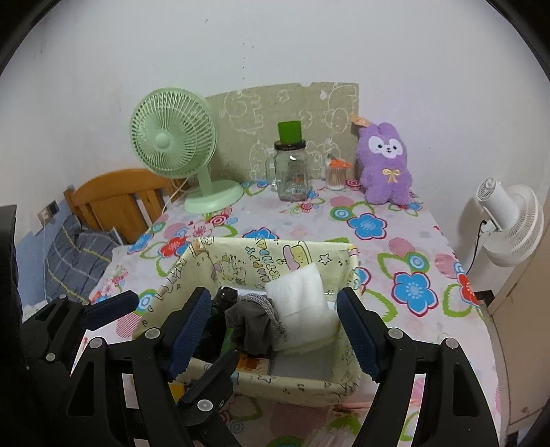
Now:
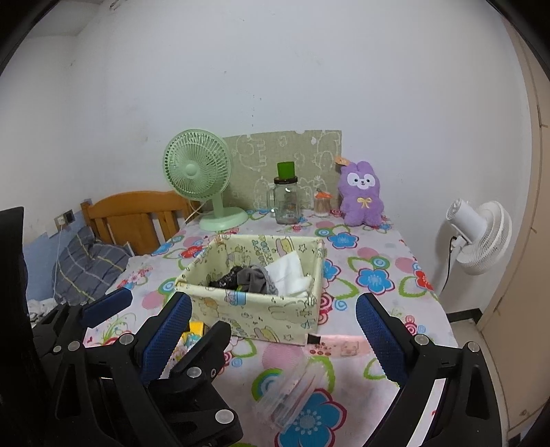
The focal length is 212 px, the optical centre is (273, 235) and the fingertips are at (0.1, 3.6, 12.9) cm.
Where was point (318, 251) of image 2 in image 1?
[348, 264]
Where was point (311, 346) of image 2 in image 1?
[338, 412]
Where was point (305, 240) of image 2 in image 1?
[329, 249]
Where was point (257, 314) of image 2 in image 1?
[259, 390]
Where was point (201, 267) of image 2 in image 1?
[171, 297]
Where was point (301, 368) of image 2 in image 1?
[324, 436]
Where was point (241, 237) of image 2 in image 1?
[230, 242]
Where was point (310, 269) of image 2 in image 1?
[334, 286]
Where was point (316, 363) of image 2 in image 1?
[343, 430]
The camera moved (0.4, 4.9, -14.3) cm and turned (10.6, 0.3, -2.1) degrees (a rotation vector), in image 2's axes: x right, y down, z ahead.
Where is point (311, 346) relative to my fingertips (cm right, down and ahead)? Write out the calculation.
Same point in image 1: (338, 412)
Lens distortion: too large to triangulate
Depth ≈ 25.5 cm
Right of the camera ≈ 5.2 cm
Down from the camera ≈ 14.9 cm
From the fingertips = (right, down, depth) - fingertips = (5.2, 14.9, 25.5) - (0.1, 3.6, 12.9) = (5.1, 11.3, 12.6) cm
Between the fingers? no
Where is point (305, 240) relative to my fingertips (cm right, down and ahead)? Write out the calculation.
Same point in image 1: (329, 249)
Lens distortion: small
With the camera's turn undone = (329, 249) rotated by (-10.6, -0.3, 2.1) degrees = (328, 291)
Shift in y = 291 - 240 = 51 px
Pixels from centre = 291 - 235 = 56 px
Depth = (focal length · move down - pixels from centre · move ahead) / shift = (212 · 4.9 - 56 · (-14.3)) / 51 = (1038.8 - (-800.8)) / 51 = 1839.6 / 51 = 36.1 cm
Right of the camera ≈ 5.6 cm
Down from the camera ≈ 0.9 cm
From the fingertips = (right, down, depth) - fingertips = (5.6, 0.9, 36.1) - (0.1, 3.6, 12.9) = (5.5, -2.7, 23.2) cm
Between the fingers? no
